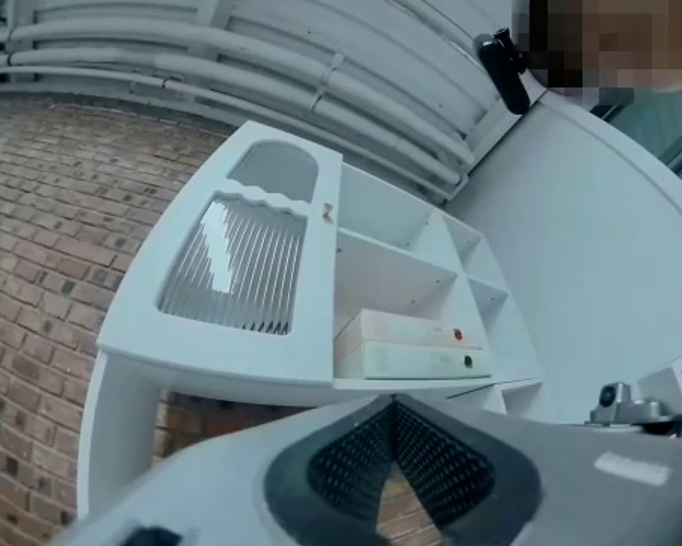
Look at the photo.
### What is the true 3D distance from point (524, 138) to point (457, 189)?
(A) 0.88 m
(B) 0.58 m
(B) 0.58 m

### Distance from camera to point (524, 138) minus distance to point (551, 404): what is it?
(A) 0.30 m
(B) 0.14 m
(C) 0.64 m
(C) 0.64 m

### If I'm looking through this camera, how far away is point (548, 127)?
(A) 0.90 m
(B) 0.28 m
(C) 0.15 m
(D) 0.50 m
(A) 0.90 m

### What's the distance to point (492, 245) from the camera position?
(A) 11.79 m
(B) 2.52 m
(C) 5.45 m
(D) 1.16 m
(D) 1.16 m

